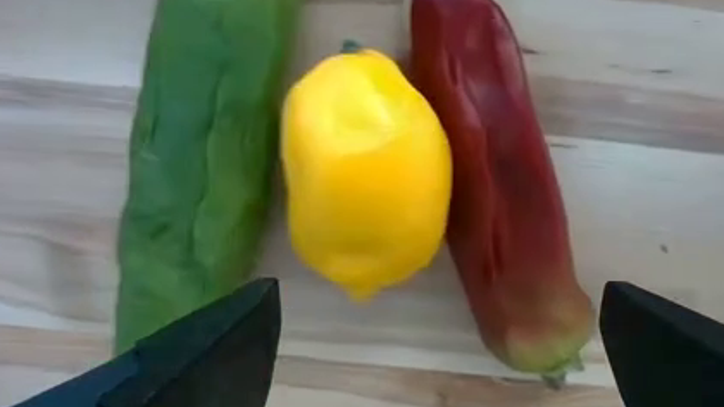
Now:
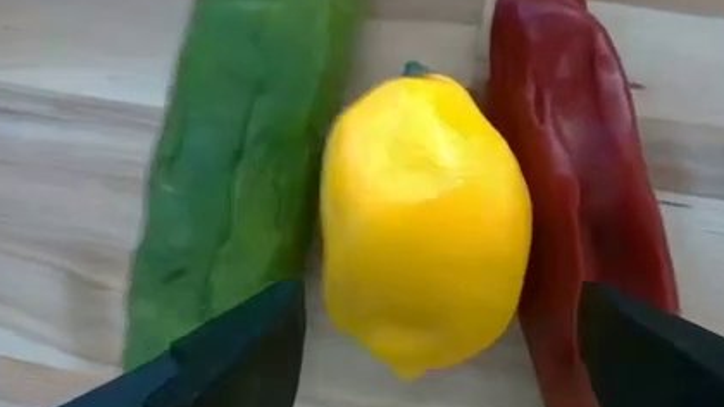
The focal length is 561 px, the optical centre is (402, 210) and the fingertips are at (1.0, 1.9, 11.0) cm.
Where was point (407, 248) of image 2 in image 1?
[356, 190]
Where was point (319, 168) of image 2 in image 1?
[278, 132]
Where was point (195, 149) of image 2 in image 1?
[170, 121]
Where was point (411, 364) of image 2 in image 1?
[361, 285]
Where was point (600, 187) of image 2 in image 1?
[503, 136]
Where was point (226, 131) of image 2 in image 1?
[197, 105]
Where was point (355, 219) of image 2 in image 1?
[311, 172]
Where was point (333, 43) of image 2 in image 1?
[280, 27]
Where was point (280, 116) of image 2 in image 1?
[242, 91]
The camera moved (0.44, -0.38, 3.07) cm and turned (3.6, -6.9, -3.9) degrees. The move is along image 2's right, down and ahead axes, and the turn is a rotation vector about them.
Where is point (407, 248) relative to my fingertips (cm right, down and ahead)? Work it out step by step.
Match in image 1: (356, 190)
Lens distortion: small
With the camera's turn undone = (356, 190) rotated by (-3.6, 6.9, 3.9) degrees = (424, 225)
Disparity in y = 225 - 248 = -23 px
Pixels from centre = 225 - 210 = 15 px
Depth = (focal length × move down - pixels from centre × move ahead) / disparity = (561 × (-0.38) - 15 × 3.07) / (-23) = (-213.18 - 46.05) / (-23) = -259.23 / (-23) = 11.3 cm
Right of the camera = (x - centre x) × depth / focal length = (407 - 402) × 11.3 / 561 = 0.1 cm
Down from the camera = (y - centre y) × depth / focal length = (248 - 210) × 11.3 / 561 = 0.8 cm
From the fingertips = (right, down, depth) - fingertips = (0.1, 0.8, 11.3) - (1.0, 1.9, 11.0) = (-0.9, -1.1, 0.3) cm
Would the fingertips close on that exact spot? maybe
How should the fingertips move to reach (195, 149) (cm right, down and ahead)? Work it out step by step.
Match in image 1: (170, 121)
Lens distortion: small
With the camera's turn undone = (170, 121) rotated by (-3.6, 6.9, 3.9) degrees = (252, 147)
Disparity in x = 252 - 195 = 57 px
Pixels from centre = 252 - 402 = -150 px
Depth = (focal length × move right - pixels from centre × move ahead) / disparity = (561 × 0.44 - (-150) × 3.07) / 57 = (246.84 - (-460.5)) / 57 = 707.34 / 57 = 12.4 cm
Right of the camera = (x - centre x) × depth / focal length = (195 - 402) × 12.4 / 561 = -4.6 cm
Down from the camera = (y - centre y) × depth / focal length = (149 - 210) × 12.4 / 561 = -1.3 cm
From the fingertips = (right, down, depth) - fingertips = (-4.6, -1.3, 12.4) - (1.0, 1.9, 11.0) = (-5.6, -3.2, 1.4) cm
Would the fingertips close on that exact spot? no
